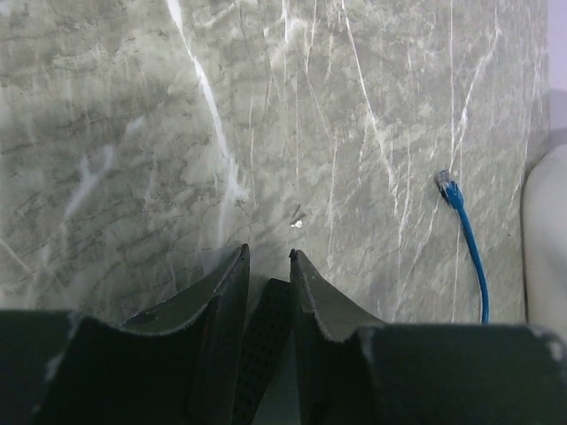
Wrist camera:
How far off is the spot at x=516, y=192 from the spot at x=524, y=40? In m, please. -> 0.198 m.
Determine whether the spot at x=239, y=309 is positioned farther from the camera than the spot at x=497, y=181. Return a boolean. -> False
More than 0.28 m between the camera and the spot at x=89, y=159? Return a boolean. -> False
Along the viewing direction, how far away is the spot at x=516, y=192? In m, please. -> 0.440 m.
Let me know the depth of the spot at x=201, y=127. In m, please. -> 0.138 m.
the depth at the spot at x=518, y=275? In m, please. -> 0.463 m.
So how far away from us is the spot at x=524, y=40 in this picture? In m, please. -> 0.444 m.
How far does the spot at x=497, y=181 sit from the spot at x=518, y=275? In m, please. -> 0.161 m.
